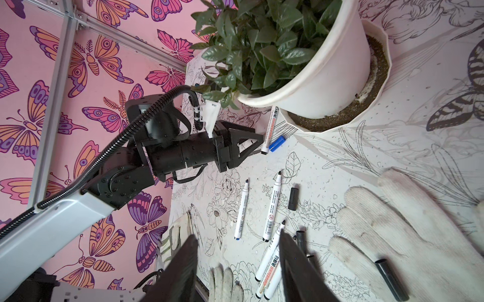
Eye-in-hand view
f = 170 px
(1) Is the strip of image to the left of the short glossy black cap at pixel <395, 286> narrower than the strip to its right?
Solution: no
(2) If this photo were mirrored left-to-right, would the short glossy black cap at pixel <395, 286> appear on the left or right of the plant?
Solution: left
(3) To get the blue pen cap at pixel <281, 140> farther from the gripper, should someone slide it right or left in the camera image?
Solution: right
